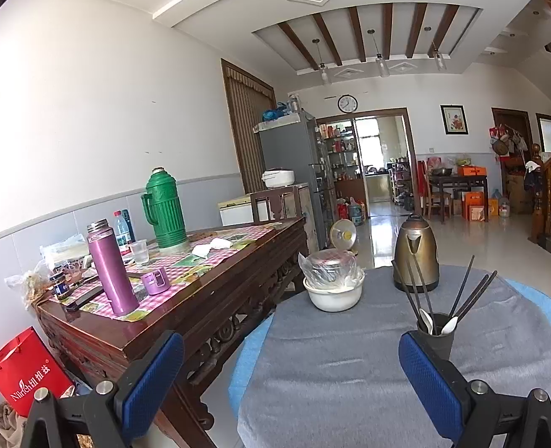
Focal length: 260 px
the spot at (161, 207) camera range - 0.90 m
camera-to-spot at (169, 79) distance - 1.81 m
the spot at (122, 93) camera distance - 1.37 m
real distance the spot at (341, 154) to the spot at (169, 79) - 3.58 m
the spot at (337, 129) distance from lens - 4.62 m
